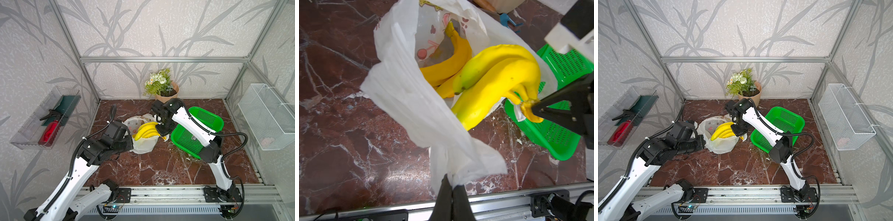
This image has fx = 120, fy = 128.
From the viewpoint of this photo, the point at <593, 51> is 119 millimeters away.
The point at <368, 49> is at a depth of 308 millimeters.
The point at <585, 213> sits 331 millimeters from the camera.
A straight line from the point at <579, 159> to the point at <341, 119> would be 872 millimeters long.
